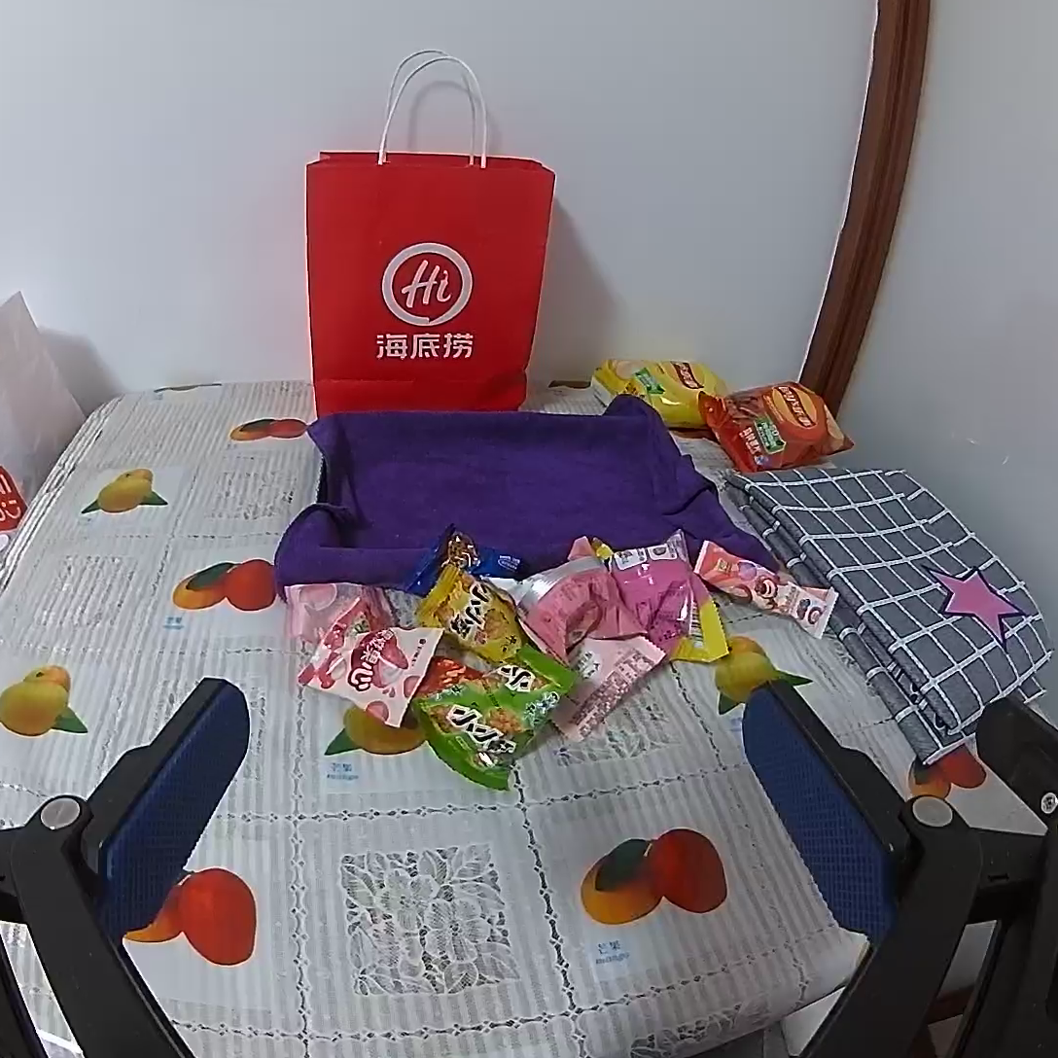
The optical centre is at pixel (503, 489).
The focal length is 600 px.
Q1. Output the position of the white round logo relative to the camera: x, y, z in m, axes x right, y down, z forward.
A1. (-0.069, -0.208, 0.537)

